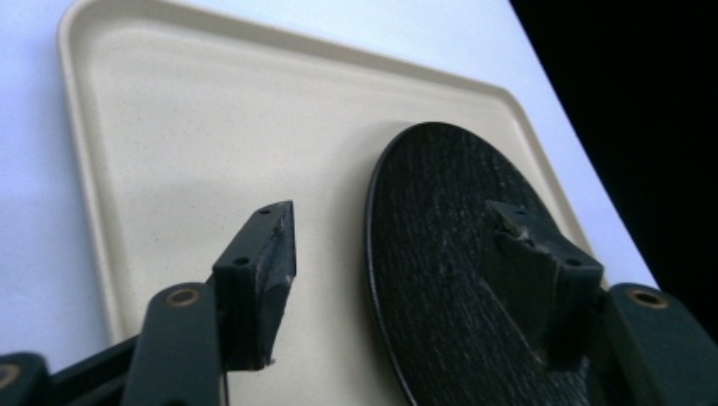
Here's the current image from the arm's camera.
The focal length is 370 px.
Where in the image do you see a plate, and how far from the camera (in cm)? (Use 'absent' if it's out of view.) [441, 279], 19.6 centimeters
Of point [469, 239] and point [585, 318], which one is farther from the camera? point [469, 239]
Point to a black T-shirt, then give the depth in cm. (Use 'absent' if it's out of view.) absent
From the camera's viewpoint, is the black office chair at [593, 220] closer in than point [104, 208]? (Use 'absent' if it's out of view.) absent
